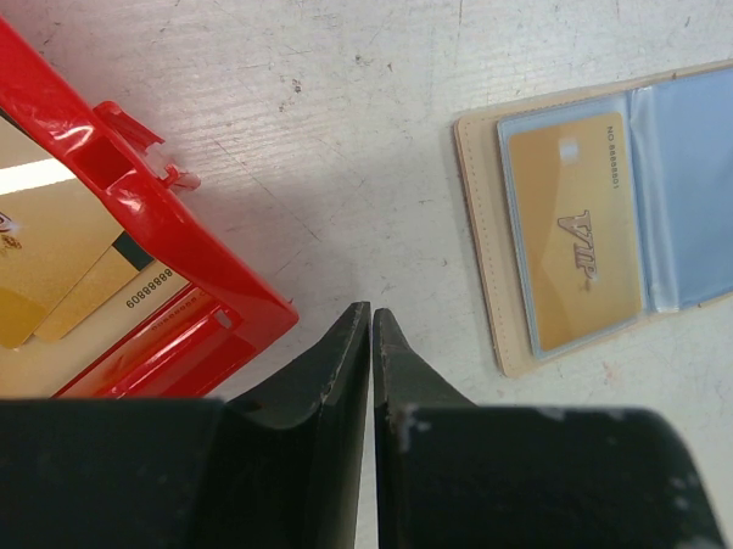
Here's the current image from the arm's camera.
* **gripper tip distance to the card holder @ (659, 168):** 0.14 m
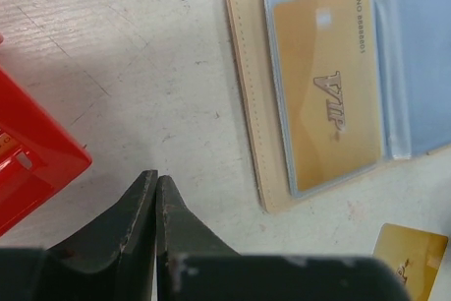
* **gripper tip distance to the card holder @ (423, 44):** 0.15 m
